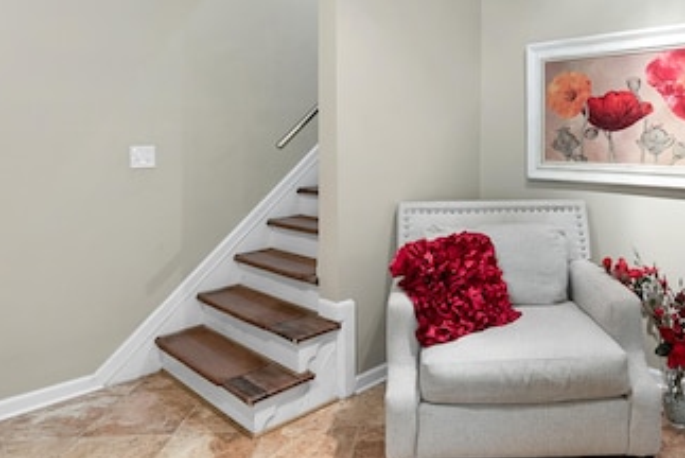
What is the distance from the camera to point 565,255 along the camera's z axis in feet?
7.74

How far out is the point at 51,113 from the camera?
8.90 feet

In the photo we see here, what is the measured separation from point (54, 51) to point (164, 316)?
57.1 inches

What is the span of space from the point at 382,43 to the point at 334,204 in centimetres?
85

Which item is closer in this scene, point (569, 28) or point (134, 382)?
point (569, 28)

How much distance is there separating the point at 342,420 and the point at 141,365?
121 cm

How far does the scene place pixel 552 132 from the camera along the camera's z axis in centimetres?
268

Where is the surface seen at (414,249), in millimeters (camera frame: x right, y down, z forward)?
(331, 73, 2229)

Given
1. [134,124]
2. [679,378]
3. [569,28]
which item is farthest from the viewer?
[134,124]

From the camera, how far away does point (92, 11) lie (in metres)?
2.72

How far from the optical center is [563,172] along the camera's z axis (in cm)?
265

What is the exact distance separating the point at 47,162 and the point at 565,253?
98.0 inches

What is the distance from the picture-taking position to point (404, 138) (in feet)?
8.84

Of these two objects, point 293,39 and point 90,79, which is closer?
point 90,79

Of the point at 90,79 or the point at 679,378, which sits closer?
the point at 679,378

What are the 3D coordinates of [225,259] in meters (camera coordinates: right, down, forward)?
(-0.63, 0.14, 3.33)

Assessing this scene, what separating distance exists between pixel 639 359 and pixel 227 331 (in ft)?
6.80

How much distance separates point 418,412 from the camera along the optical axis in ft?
6.37

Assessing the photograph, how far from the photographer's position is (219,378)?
2.59 meters

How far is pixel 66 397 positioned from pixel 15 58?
1.61m

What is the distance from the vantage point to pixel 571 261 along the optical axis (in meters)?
2.42

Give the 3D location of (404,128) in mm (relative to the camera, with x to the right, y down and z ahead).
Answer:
(345, -547, 2684)

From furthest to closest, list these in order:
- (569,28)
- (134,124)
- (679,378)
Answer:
(134,124) → (569,28) → (679,378)
